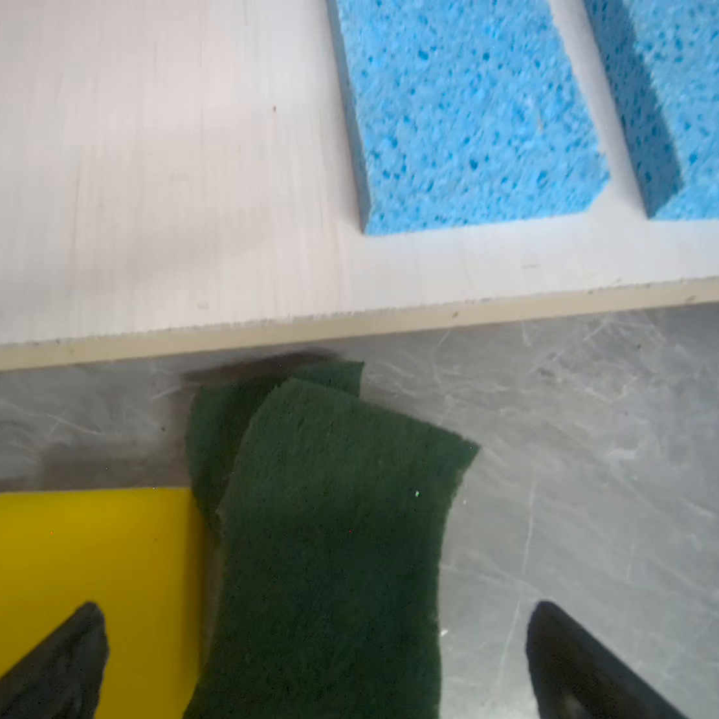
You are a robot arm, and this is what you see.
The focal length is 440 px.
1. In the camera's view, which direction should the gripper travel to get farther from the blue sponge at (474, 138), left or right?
Left
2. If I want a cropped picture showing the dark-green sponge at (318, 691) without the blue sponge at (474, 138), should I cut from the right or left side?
Right
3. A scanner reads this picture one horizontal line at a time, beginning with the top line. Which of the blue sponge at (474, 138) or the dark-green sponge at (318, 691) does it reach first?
The blue sponge
